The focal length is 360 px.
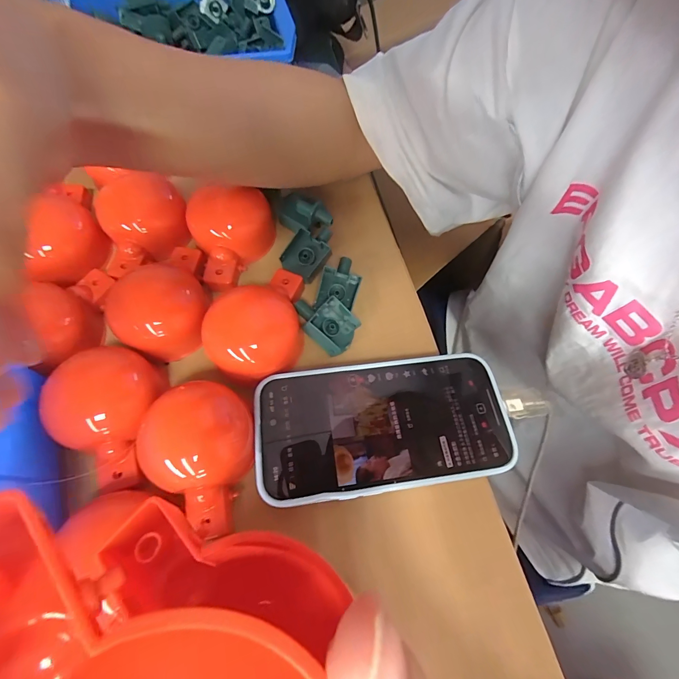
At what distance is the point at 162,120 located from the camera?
0.144 metres

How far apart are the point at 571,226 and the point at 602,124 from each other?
0.078 metres

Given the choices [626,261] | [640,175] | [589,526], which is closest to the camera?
[640,175]

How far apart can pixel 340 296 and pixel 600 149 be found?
180mm

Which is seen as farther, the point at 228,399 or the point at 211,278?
the point at 211,278

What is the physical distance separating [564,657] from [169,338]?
3.325 feet

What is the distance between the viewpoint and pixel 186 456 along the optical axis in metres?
0.191

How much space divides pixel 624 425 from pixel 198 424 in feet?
0.864

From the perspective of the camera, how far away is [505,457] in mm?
206

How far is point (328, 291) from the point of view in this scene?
0.251 metres

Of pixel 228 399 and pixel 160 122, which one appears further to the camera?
pixel 228 399

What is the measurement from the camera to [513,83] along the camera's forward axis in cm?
19.9

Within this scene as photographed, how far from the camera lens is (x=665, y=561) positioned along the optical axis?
1.109ft

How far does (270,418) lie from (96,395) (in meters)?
0.100

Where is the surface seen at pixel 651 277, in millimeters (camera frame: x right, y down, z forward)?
(183, -36, 209)

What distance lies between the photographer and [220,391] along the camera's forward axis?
0.208 meters

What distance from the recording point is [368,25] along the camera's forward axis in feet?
1.758

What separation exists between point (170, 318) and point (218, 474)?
0.338 ft

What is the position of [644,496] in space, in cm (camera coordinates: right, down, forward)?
(23.0, 11.8, 26.8)

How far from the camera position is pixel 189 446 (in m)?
0.194

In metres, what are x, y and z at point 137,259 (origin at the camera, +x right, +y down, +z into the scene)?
(-0.145, -0.057, 0.255)

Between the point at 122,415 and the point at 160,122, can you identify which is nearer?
the point at 160,122

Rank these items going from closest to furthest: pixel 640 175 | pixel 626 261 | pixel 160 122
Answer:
pixel 160 122 < pixel 640 175 < pixel 626 261
